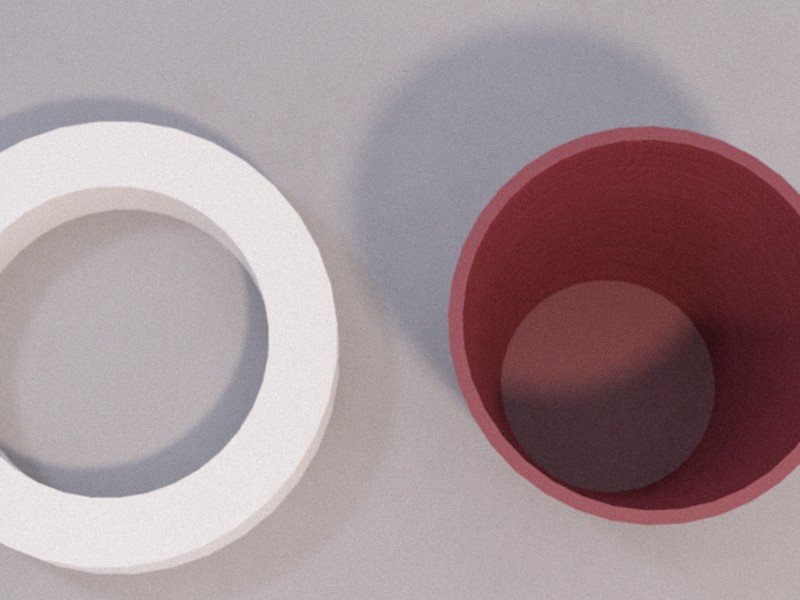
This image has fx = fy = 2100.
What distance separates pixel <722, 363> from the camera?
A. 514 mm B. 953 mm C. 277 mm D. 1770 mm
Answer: A
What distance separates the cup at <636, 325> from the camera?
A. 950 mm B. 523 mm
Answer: B
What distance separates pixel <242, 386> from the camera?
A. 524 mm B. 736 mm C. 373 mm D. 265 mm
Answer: A
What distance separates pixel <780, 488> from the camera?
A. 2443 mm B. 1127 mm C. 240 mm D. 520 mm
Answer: D
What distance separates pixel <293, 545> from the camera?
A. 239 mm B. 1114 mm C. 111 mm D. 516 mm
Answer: D
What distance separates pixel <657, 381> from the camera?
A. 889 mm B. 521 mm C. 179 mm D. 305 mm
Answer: B
